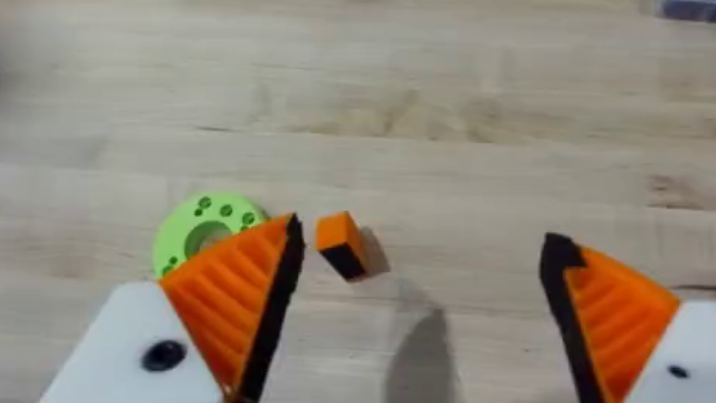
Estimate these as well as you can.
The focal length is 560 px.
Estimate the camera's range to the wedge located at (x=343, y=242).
34.0 centimeters
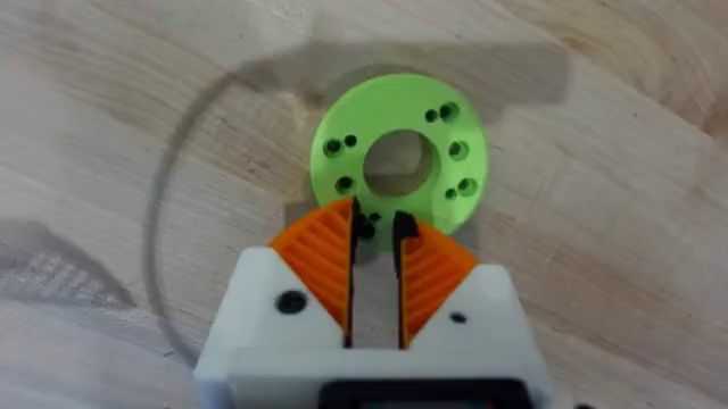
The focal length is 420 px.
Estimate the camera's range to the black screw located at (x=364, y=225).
20.1 centimeters
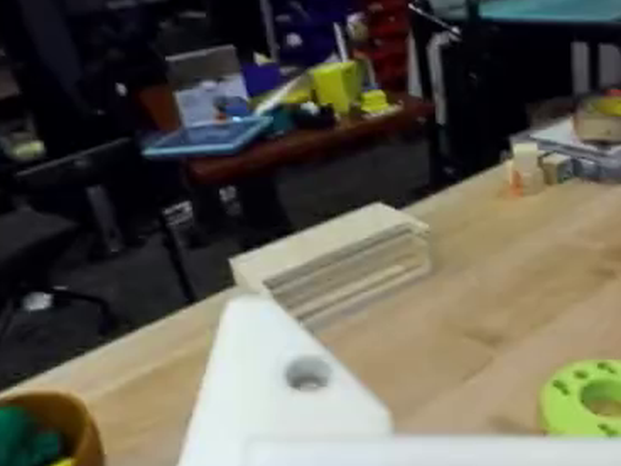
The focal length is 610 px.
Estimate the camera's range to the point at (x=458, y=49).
213.6 centimeters
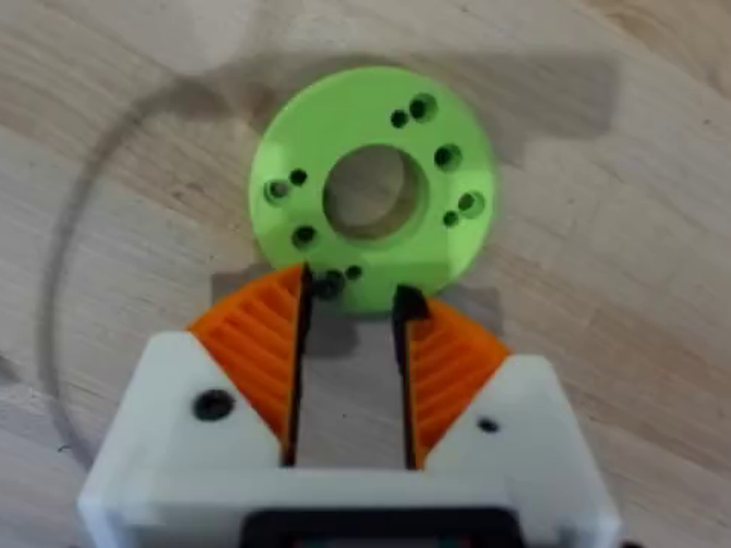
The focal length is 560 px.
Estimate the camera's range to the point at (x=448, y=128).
19.0 centimeters
